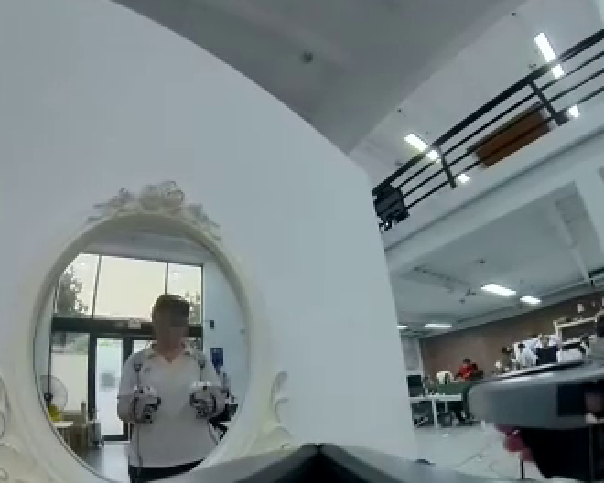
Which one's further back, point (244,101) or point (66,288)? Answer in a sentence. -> Given point (244,101) and point (66,288), the farther one from the lens is point (244,101).
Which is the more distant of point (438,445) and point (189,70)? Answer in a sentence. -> From the camera's viewpoint, the farther of point (438,445) and point (189,70) is point (438,445).
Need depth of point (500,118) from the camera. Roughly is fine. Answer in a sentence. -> Judging by eye, point (500,118) is 2.4 metres from the camera.
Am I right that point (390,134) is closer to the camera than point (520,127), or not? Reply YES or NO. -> NO
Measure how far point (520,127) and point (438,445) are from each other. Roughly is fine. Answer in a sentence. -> The estimated distance from point (438,445) to point (520,127) is 4.3 metres.
